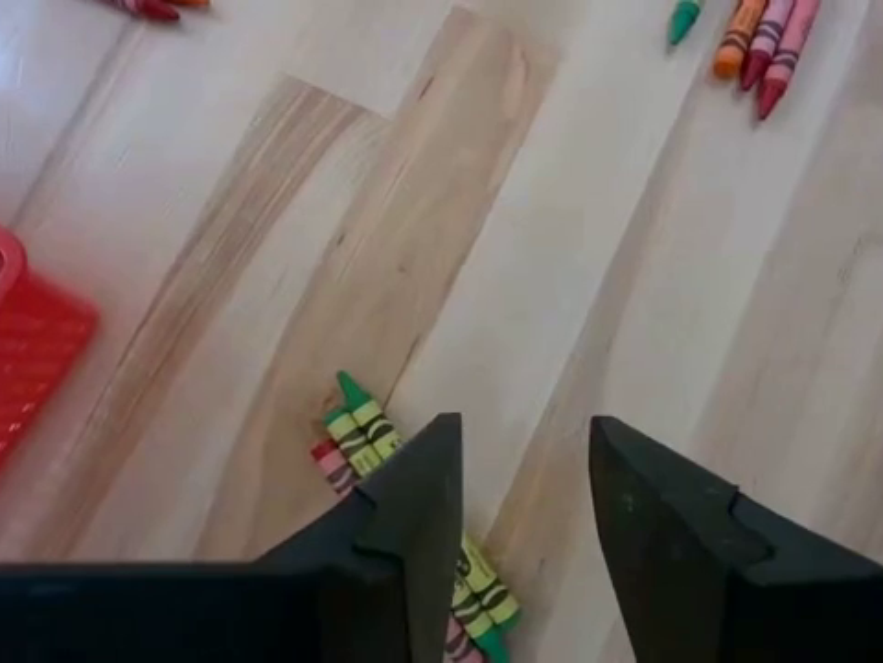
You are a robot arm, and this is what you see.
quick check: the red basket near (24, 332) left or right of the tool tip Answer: Looks like left.
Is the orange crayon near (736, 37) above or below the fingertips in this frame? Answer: The orange crayon near (736, 37) appears above the fingertips in the frame.
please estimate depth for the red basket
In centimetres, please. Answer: About 15.5 cm.
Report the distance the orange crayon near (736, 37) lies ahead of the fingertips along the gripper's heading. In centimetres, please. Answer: 12.7 cm along the approach axis.
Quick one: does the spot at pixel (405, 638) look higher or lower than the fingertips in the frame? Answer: In the frame, the spot at pixel (405, 638) appears lower than the fingertips.
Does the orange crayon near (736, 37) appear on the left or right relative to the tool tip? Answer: Right, no doubt.
